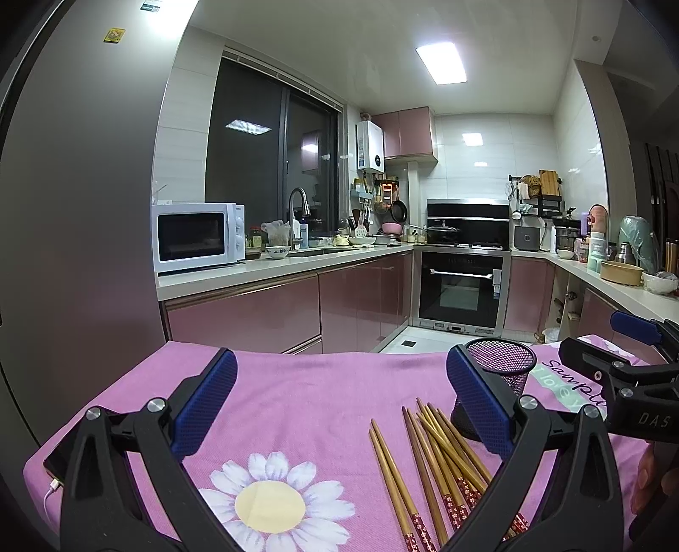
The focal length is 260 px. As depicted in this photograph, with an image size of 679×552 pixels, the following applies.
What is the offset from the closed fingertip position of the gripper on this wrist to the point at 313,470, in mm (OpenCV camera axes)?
(-24, 142, 56)

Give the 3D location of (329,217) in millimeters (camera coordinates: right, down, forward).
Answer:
(-99, -519, 2323)

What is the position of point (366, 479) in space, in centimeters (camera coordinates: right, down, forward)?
(2.2, 17.9, 17.6)

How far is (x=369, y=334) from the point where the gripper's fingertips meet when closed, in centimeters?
154.9

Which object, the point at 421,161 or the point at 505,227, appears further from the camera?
the point at 421,161

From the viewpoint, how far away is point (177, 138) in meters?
0.95

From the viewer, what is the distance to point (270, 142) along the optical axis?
1.59 metres

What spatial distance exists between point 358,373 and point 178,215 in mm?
774

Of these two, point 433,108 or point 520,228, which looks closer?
point 520,228

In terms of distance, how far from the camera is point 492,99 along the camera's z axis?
5.649 feet

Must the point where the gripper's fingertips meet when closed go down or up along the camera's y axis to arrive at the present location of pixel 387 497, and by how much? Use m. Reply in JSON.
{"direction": "down", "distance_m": 0.148}

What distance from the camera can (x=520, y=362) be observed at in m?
0.22

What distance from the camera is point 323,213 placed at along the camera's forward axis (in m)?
2.25

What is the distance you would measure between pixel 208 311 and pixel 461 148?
8.714 feet

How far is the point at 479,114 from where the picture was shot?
2058mm

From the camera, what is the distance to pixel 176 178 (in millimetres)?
1002

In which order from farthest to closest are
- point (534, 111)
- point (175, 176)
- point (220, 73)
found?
point (534, 111), point (220, 73), point (175, 176)

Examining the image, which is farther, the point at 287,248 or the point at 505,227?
the point at 505,227

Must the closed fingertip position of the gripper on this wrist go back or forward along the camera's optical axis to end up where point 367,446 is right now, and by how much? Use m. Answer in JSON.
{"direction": "forward", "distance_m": 0.089}

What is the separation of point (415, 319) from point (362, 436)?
219.8cm

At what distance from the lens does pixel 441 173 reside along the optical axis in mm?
2419

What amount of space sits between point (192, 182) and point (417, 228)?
2.07m

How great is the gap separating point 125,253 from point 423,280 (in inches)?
85.35

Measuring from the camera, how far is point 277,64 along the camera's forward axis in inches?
57.22

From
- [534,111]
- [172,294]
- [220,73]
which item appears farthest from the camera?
[534,111]

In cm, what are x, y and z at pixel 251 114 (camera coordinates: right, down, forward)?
(-58.4, -104.2, 140.3)

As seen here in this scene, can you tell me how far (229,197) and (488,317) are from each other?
2124 mm
